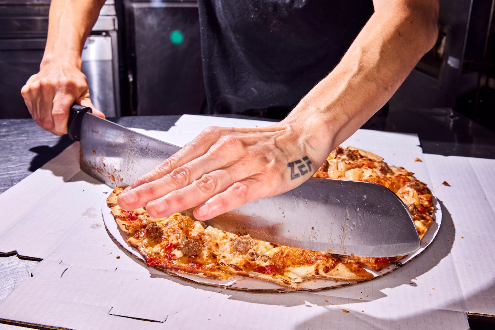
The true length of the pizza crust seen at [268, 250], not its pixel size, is 27.6 cm.
